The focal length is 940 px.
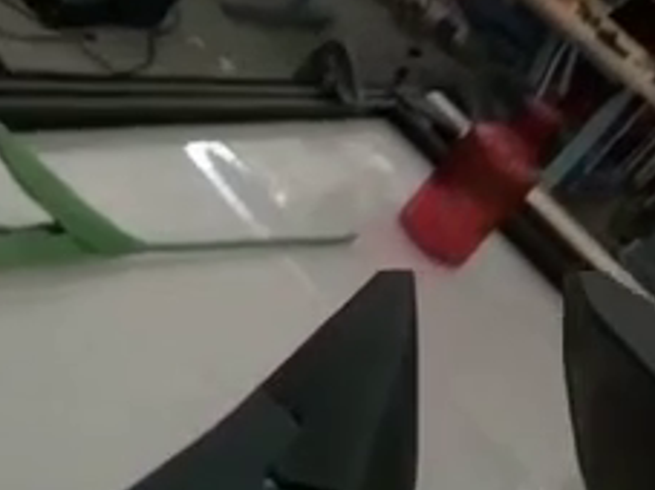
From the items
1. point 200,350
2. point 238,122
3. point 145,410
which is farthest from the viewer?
point 238,122

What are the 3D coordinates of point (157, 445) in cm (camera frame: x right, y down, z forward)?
(-6.5, 7.7, 37.8)

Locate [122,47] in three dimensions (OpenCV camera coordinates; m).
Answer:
(-0.571, -0.558, 2.641)

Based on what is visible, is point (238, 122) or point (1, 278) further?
point (238, 122)

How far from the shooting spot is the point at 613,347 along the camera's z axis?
0.084 meters

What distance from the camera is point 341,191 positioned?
0.645 m

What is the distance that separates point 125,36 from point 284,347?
237.2cm

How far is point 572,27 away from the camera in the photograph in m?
2.749

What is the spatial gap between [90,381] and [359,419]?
1.073 feet

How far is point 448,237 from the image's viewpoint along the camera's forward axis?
0.643 m

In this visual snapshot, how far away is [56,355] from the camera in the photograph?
1.249ft

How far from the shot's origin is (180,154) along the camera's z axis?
0.551 meters

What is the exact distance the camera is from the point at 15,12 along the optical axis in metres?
2.402

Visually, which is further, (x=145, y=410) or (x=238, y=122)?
(x=238, y=122)

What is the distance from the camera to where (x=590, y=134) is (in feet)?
10.247

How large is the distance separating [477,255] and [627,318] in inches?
24.63

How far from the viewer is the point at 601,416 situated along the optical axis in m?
0.089

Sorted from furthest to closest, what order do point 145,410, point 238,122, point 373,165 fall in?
point 373,165 > point 238,122 > point 145,410

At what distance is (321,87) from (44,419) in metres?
0.434

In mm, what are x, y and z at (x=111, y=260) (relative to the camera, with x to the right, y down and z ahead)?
(-99, 6, 444)

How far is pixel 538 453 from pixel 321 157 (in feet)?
0.831

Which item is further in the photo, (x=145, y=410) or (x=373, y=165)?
(x=373, y=165)

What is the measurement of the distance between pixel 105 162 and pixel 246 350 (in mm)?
128
